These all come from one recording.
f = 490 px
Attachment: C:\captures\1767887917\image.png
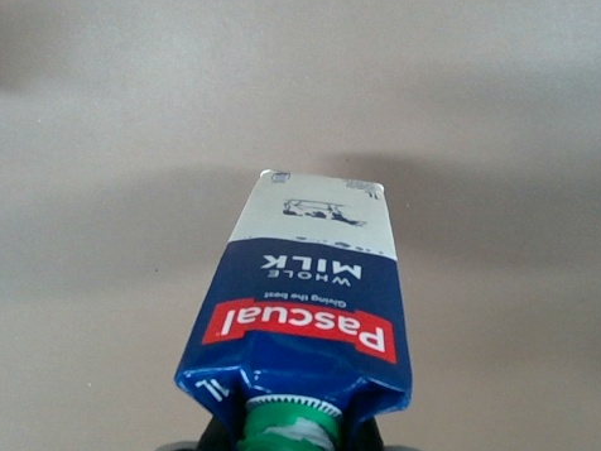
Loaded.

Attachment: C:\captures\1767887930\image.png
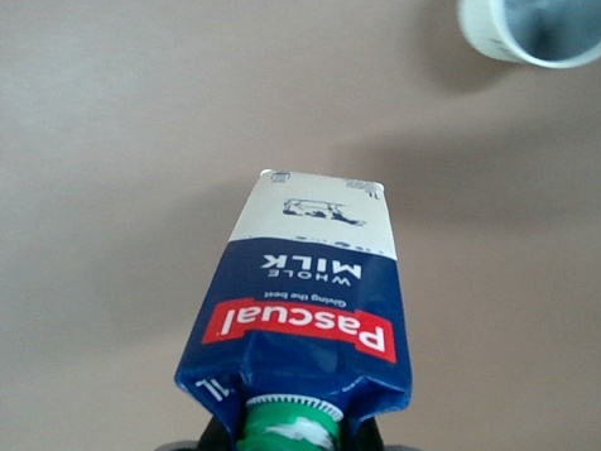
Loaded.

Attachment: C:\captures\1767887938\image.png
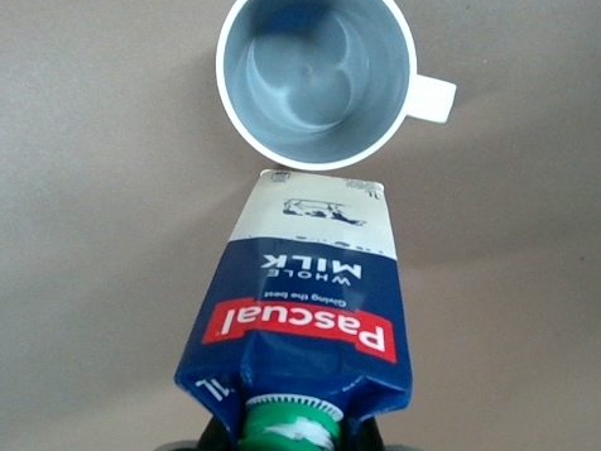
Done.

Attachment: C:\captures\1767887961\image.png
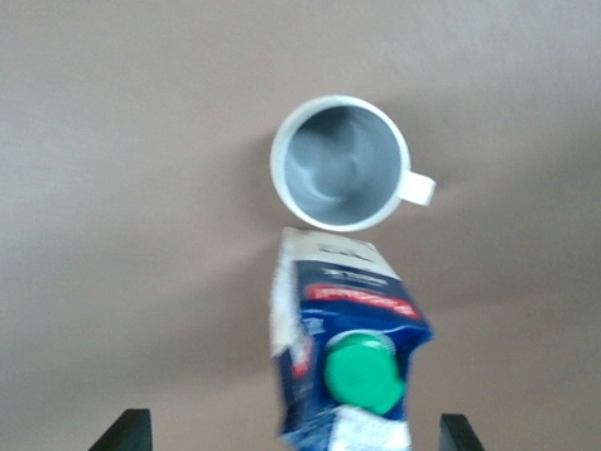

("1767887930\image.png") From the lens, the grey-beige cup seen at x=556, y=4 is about 35.4 cm away.
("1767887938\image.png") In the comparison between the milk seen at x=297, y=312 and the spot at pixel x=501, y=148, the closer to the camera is the milk seen at x=297, y=312.
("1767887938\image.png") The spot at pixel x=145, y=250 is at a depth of 32.9 cm.
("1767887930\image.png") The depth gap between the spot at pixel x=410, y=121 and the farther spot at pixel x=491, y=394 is 8.5 cm.
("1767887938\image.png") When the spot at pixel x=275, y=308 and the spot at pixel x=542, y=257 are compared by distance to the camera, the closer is the spot at pixel x=275, y=308.
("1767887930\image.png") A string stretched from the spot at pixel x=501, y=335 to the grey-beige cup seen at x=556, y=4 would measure 28.7 cm.
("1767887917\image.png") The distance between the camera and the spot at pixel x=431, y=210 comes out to 43.9 cm.
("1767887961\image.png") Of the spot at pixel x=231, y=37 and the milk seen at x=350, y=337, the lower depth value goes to the milk seen at x=350, y=337.
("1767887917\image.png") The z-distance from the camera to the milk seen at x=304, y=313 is 14.8 cm.
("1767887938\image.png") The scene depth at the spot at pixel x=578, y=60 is 29.6 cm.
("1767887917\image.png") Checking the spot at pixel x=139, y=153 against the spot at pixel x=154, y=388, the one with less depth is the spot at pixel x=139, y=153.
